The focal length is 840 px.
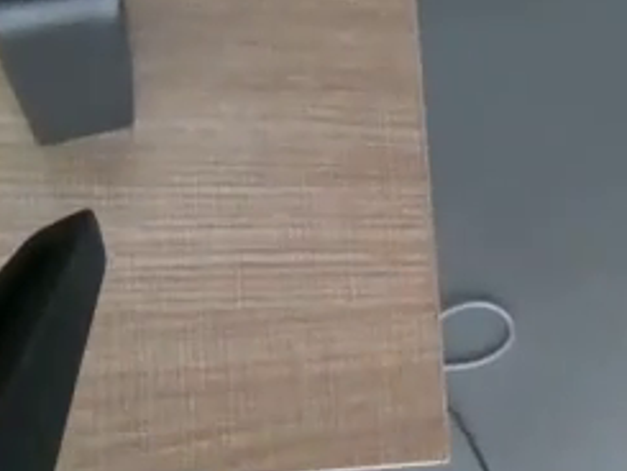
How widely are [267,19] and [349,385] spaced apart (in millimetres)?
147

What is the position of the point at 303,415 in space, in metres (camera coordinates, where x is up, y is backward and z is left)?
(-0.065, -0.299, 0.003)

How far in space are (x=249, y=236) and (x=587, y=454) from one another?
0.970 m

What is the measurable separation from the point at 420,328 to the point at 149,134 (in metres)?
0.125

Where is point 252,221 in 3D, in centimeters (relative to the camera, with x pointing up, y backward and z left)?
(0.5, -31.4, 2.2)

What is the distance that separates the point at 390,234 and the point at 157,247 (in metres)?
0.088

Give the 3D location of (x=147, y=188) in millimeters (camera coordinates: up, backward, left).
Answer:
(17, -310, 60)

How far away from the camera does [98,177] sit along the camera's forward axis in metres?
0.307

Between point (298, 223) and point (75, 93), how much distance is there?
9.5 cm

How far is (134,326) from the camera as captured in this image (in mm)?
297

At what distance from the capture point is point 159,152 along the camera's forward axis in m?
0.314

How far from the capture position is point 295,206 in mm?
319

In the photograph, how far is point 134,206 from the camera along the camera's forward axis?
0.307m

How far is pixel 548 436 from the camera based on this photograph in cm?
112.7

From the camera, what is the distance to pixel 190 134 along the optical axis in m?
0.318

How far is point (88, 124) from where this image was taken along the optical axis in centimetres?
29.1

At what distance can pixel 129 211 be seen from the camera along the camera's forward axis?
0.306 meters

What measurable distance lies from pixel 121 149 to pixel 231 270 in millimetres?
60
